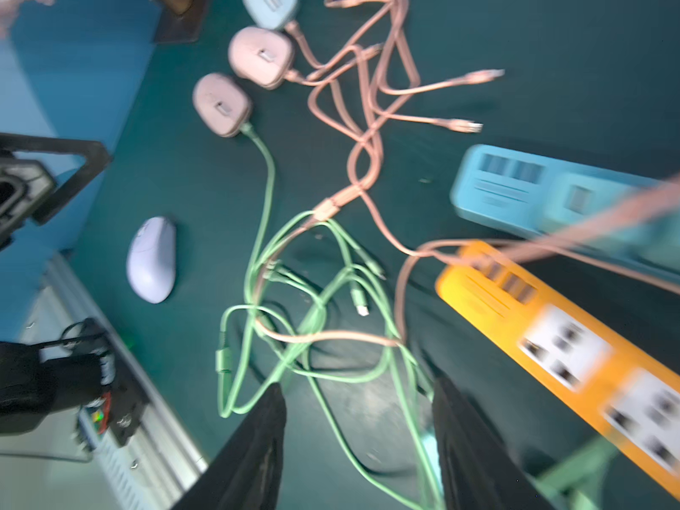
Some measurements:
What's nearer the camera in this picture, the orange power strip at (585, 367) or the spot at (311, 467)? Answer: orange power strip at (585, 367)
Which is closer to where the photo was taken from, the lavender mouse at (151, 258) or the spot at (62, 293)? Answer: lavender mouse at (151, 258)
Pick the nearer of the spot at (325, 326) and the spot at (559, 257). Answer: spot at (559, 257)
